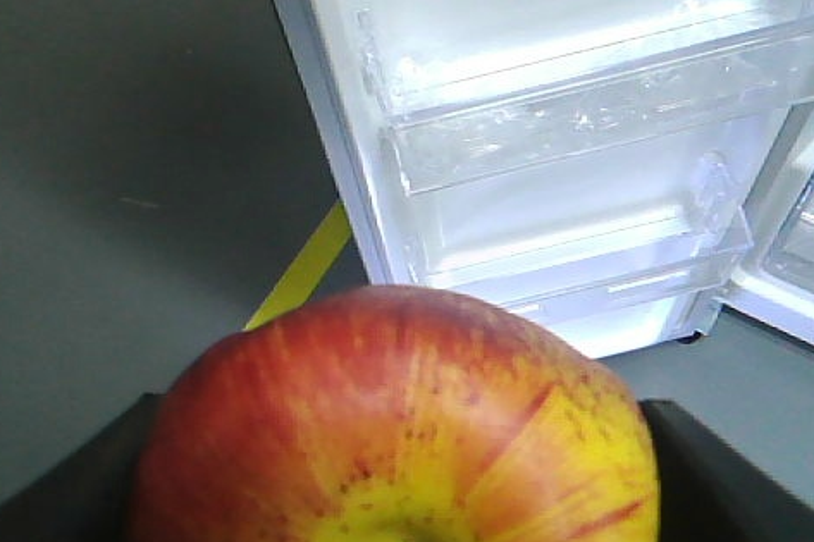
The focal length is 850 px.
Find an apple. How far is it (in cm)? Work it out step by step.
Location: (393, 489)
Edge pixels: (135, 486), (656, 486)
Span in the image = 656 - 135 = 521 px
Actual span ≈ 6.0 cm
Depth = focal length × actual span / span in the image = 850 × 6.0 / 521 = 9.8 cm
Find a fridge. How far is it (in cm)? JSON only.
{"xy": [627, 100], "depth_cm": 48.2}
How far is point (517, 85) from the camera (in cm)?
44.3
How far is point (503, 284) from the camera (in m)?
0.730
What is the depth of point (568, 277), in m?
0.725
